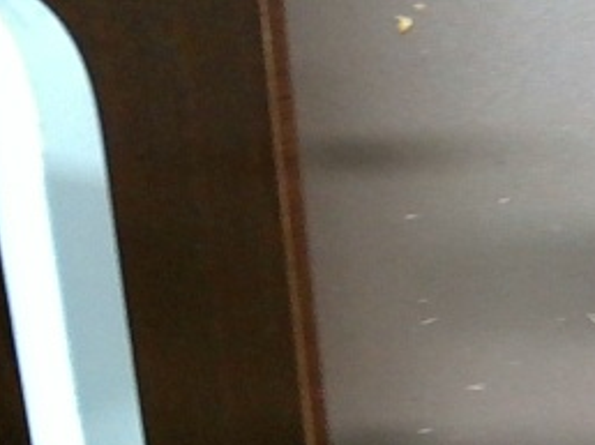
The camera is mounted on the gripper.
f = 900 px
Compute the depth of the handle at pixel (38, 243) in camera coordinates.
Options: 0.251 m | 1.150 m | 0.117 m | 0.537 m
0.117 m
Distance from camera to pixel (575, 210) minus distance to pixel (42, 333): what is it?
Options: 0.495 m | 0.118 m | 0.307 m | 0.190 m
0.118 m
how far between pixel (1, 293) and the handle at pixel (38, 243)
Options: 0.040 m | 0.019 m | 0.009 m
0.040 m
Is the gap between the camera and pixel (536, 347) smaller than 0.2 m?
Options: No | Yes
No
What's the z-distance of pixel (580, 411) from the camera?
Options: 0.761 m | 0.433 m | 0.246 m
0.246 m
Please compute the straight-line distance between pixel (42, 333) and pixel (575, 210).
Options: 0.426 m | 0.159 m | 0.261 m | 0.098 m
0.159 m
